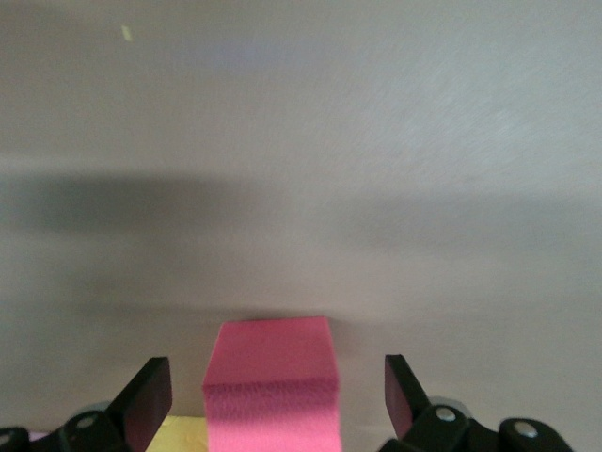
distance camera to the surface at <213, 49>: 18.2 cm
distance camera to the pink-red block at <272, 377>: 15.6 cm
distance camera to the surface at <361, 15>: 18.1 cm
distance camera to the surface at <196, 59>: 18.3 cm
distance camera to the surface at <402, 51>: 18.5 cm
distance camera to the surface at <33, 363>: 21.3 cm
